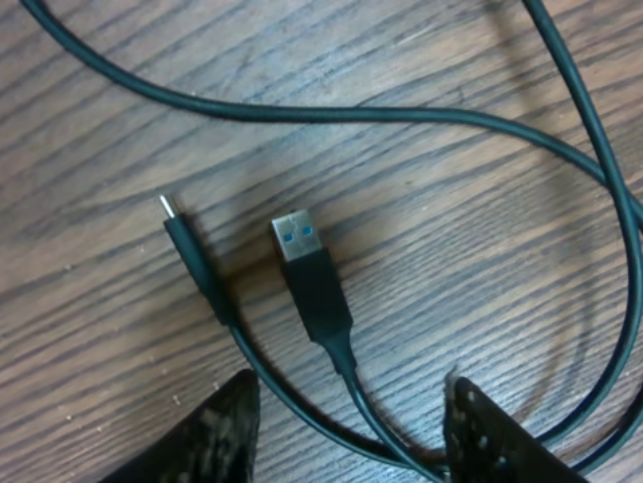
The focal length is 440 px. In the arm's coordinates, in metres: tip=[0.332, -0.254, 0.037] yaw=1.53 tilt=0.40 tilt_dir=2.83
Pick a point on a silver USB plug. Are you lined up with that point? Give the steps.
Silver USB plug: at (296, 236)
Where the gripper would land: (342, 344)
Offset right in the image ≈ -0.013 m
Offset up in the image ≈ 0.032 m
Image right, in the arm's axes = (cos(yaw), sin(yaw)) = (cos(1.53), sin(1.53)) = (0.041, 0.999)
Image up, in the arm's axes = (-sin(yaw), cos(yaw)) = (-0.999, 0.041)
Move = offset right · image right + offset up · image up = -0.013 · (0.041, 0.999) + 0.032 · (-0.999, 0.041) = (-0.033, -0.012) m
New position = tip + move = (0.332, -0.254) + (-0.033, -0.012) = (0.299, -0.266) m
Distance to move = √((-0.033)² + (-0.012)²) = 0.035 m
Lined up (within 0.02 m)? 0.035 ≥ 0.02, so no
